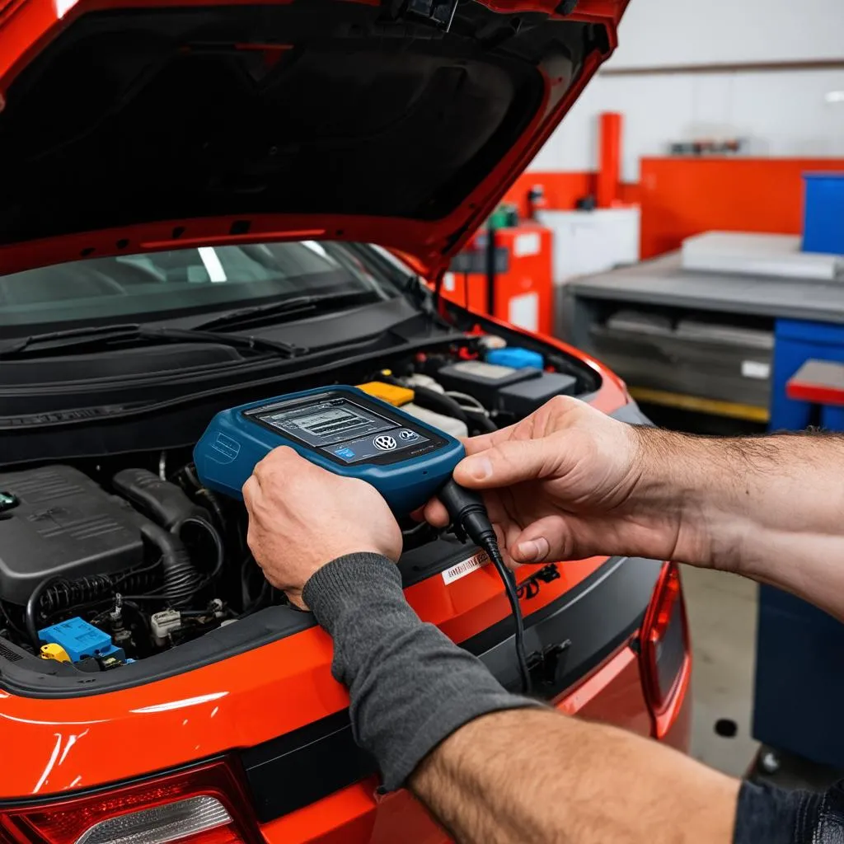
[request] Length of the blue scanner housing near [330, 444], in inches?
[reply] Estimated 8.1 inches.
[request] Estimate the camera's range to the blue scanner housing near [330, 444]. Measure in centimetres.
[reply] It's about 103.0 centimetres away.
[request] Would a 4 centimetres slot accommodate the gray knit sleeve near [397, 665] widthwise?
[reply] no
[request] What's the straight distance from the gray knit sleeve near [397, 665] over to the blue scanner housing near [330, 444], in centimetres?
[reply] roughly 22.2 centimetres
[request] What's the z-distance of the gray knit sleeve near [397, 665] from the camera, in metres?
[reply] Its depth is about 0.870 metres.
